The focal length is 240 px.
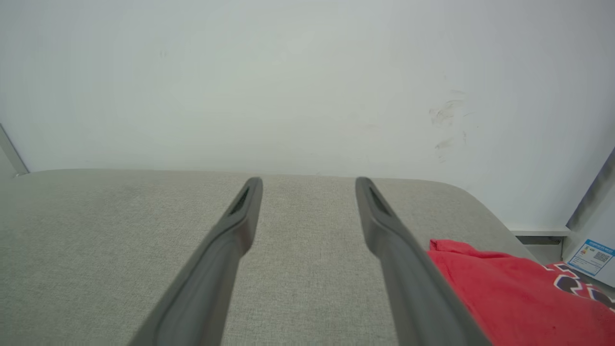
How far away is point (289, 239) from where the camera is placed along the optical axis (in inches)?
13.24

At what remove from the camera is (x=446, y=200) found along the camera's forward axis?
45.2cm

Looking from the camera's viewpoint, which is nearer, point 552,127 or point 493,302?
point 493,302

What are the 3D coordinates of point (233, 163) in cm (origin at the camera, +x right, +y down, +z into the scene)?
(-22.4, -2.1, 71.9)

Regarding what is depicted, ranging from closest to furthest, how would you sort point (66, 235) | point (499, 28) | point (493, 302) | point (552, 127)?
1. point (493, 302)
2. point (66, 235)
3. point (499, 28)
4. point (552, 127)

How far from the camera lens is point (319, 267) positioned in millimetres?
297

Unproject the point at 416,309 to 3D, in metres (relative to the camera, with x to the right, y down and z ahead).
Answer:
(0.029, 0.036, 0.060)

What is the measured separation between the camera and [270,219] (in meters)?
0.37

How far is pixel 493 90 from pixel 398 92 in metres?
0.24

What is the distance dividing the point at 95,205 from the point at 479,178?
0.94 m

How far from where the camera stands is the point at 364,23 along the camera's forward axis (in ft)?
1.76

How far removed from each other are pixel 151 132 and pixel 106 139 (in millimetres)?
165

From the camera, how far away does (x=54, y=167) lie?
30.92 inches

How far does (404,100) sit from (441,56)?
0.418ft

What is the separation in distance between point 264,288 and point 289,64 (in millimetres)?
509

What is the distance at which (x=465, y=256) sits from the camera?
287 mm

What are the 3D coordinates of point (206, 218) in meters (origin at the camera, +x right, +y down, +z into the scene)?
(-0.160, 0.078, 0.376)

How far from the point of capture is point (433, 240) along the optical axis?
0.34 meters

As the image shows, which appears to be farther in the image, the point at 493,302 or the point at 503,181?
the point at 503,181

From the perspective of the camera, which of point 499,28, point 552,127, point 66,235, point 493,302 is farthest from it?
point 552,127

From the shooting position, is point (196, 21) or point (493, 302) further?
point (196, 21)

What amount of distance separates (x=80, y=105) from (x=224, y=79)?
462mm

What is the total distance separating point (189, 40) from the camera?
574 mm
